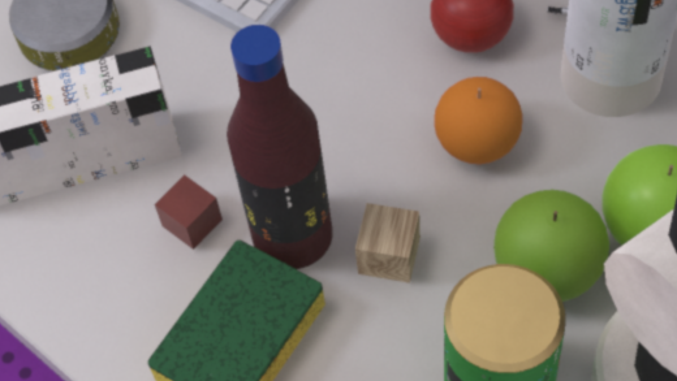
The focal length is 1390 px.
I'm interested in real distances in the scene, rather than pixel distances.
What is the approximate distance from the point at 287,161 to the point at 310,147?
0.062 ft

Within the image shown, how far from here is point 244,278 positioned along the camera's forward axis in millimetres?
970

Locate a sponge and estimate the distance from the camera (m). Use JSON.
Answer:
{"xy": [237, 333], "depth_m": 0.948}

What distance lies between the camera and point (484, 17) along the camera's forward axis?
104.9 cm

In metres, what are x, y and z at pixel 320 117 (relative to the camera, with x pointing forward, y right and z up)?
(1.073, -0.014, 0.056)

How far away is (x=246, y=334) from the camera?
0.95 meters

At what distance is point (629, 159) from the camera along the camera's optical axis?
96.2 centimetres

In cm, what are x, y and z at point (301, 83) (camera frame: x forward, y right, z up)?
(109.0, -2.9, 8.4)

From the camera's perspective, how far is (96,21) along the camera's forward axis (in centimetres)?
109.2

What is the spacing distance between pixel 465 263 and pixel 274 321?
148mm

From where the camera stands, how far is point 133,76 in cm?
99.3

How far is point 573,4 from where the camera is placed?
3.234 ft

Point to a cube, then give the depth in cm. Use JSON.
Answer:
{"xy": [388, 242], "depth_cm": 96.9}

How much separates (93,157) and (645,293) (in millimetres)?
441

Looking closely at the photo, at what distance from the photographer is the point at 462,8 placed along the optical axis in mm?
1049

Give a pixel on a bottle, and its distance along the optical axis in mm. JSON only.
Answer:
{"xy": [277, 155], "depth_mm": 881}
